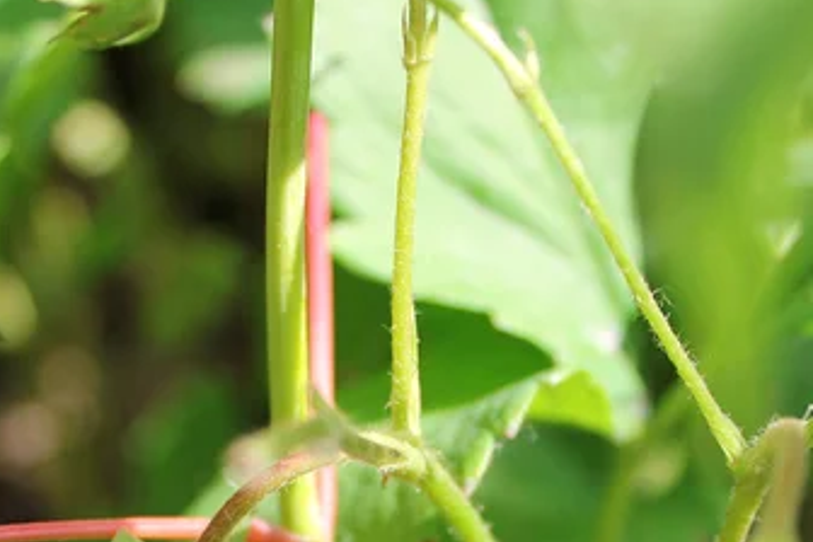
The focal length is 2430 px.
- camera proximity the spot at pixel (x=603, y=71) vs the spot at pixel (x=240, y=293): the spot at pixel (x=603, y=71)
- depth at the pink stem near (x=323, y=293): 18.0 cm
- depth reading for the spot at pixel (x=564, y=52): 19.7 cm
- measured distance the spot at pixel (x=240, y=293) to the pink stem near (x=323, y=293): 15.7 cm
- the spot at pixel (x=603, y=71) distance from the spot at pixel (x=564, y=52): 0.4 cm
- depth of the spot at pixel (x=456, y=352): 19.5 cm
